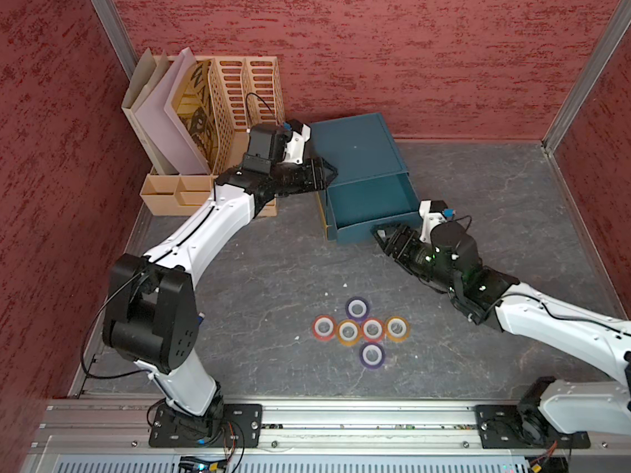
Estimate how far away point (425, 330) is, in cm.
87.8
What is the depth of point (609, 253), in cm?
101.6
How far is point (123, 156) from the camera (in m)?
1.025
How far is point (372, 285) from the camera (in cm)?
94.0
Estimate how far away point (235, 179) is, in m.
0.640
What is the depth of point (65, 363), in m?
0.818
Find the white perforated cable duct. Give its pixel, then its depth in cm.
(509, 469), 72.3 cm
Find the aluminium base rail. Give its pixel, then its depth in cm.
(291, 427), 77.0 cm
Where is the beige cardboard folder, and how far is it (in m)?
(149, 70), 0.978 m
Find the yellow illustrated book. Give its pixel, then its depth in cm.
(194, 105), 100.6 cm
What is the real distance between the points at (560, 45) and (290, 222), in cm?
82.6
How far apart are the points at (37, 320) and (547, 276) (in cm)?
107.2
